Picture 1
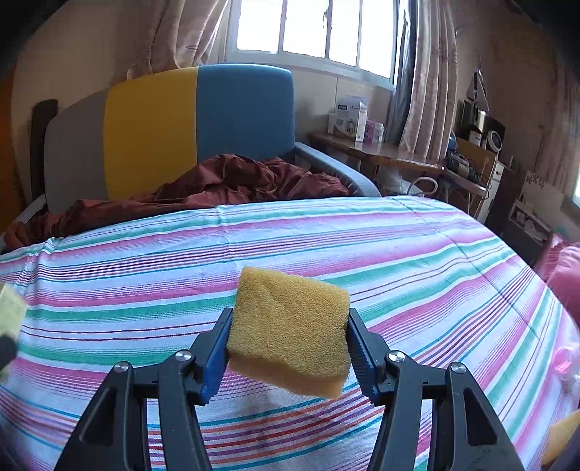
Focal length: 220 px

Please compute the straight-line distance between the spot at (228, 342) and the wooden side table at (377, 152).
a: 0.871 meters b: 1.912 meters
a: 0.871 meters
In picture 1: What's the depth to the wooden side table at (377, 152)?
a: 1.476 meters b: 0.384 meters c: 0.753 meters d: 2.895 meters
c: 0.753 meters
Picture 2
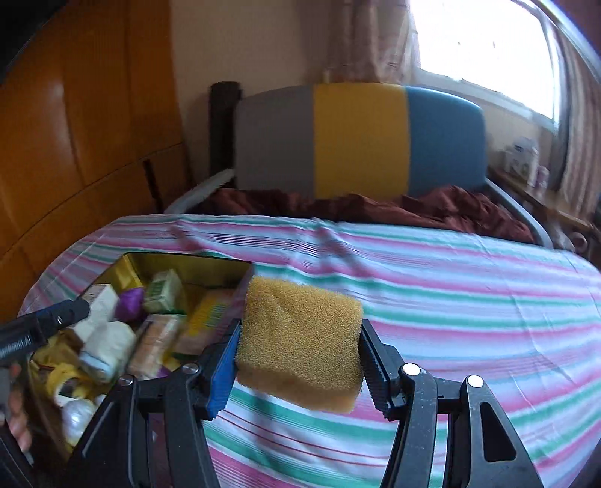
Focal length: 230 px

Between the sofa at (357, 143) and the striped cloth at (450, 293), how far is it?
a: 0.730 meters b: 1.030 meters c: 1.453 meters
a: 0.730 meters
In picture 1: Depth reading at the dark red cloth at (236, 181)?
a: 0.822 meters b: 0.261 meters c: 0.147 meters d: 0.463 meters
d: 0.463 meters
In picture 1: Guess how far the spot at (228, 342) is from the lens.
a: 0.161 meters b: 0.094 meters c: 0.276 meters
b: 0.094 meters
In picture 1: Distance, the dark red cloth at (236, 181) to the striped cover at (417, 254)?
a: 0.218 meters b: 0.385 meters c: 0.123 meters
b: 0.385 meters
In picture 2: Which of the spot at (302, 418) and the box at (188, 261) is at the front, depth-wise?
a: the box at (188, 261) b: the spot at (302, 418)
b: the spot at (302, 418)
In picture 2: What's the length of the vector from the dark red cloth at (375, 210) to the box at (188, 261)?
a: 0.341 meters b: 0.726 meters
a: 0.341 meters
